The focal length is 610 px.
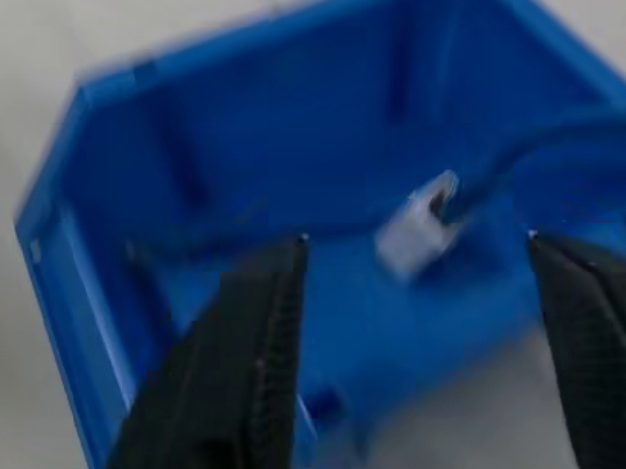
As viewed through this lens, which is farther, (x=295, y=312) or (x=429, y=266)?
(x=429, y=266)

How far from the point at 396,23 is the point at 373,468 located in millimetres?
154

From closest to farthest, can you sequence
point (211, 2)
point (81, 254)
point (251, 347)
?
point (251, 347) < point (81, 254) < point (211, 2)

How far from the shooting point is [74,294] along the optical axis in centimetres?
18.1

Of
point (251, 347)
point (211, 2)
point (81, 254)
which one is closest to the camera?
point (251, 347)

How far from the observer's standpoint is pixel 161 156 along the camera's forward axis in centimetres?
21.7

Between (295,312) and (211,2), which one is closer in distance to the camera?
(295,312)

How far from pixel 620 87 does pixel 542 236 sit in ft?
0.372

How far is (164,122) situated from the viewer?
20.7 cm

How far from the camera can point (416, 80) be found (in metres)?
0.249

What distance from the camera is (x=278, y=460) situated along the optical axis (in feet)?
0.233

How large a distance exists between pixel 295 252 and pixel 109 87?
12.7 cm

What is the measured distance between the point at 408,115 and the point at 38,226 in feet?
0.507

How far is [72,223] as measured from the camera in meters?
0.192

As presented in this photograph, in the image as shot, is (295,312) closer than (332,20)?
Yes

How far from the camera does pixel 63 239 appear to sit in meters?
0.188

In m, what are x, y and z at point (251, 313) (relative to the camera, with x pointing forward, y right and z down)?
(0.074, -0.007, 0.009)

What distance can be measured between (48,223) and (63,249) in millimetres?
13

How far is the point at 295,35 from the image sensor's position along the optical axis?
20.4 centimetres

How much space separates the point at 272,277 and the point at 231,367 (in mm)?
17

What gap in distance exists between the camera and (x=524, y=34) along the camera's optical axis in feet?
0.665

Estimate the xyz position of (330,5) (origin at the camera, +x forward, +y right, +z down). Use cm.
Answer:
(20.5, 0.6, -8.0)

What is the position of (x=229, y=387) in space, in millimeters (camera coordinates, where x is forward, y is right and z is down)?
(64, -8, 16)
